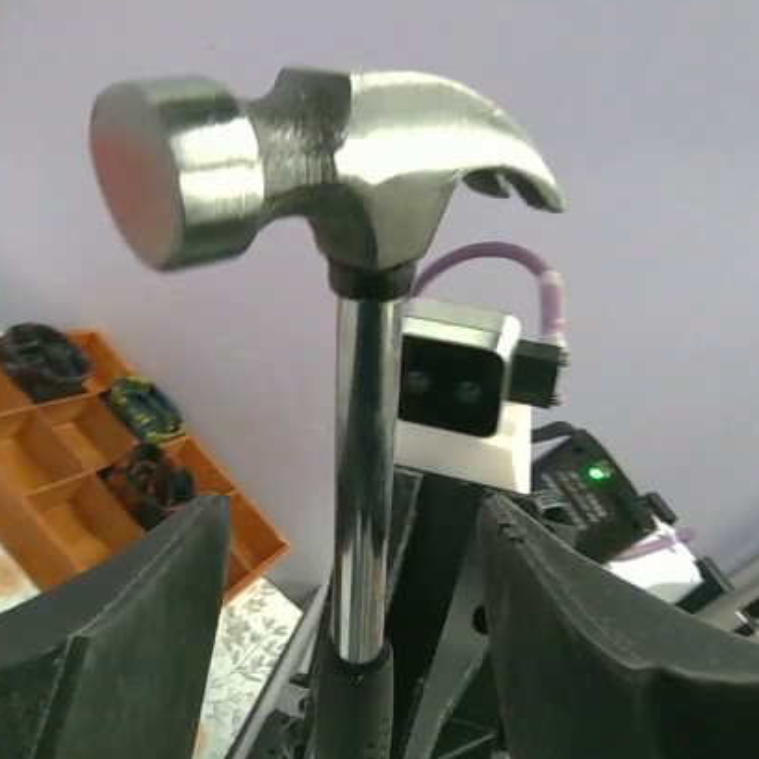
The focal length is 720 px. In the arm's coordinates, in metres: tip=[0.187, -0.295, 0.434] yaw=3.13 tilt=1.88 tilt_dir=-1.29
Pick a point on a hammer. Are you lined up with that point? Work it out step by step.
Hammer: pixel (366, 154)
Where the gripper would land, going straight down: below the picture
Offset right in the picture ≈ -0.046 m
Offset up in the picture ≈ -0.039 m (measured parallel to the ground, though from here the point appears above the landing spot)
Picture right, in the arm's axes = (cos(yaw), sin(yaw)) = (cos(3.13), sin(3.13)) = (-1.000, 0.012)
Picture up, in the arm's axes = (-sin(yaw), cos(yaw)) = (-0.012, -1.000)
Move = offset right × picture right + offset up × picture up = -0.046 × (-1.000, 0.012) + (-0.039) × (-0.012, -1.000) = (0.046, 0.038) m
New position = tip + move = (0.187, -0.295) + (0.046, 0.038) = (0.233, -0.257) m
Length of the move = √(0.046² + 0.038²) = 0.060 m
Lined up (within 0.02 m)? 0.060 ≥ 0.02, so no
